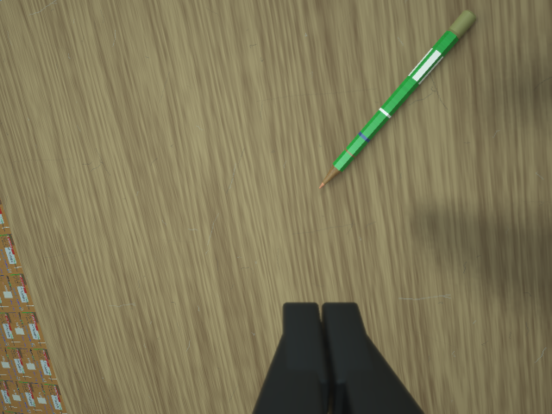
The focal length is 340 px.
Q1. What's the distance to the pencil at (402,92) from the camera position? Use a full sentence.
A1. Measured from the camera, the pencil at (402,92) is 19.8 centimetres away.

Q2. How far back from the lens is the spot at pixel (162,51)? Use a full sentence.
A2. The estimated depth of the spot at pixel (162,51) from the camera is 24.9 centimetres.

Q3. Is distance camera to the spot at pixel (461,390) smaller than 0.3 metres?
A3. yes

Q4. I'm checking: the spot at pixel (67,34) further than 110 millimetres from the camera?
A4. yes

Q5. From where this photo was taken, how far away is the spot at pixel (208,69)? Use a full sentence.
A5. From where the picture was taken, the spot at pixel (208,69) is about 24.1 centimetres away.

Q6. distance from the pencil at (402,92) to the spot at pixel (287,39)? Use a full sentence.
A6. Measured in 3D, the distance from the pencil at (402,92) to the spot at pixel (287,39) is 8.1 centimetres.

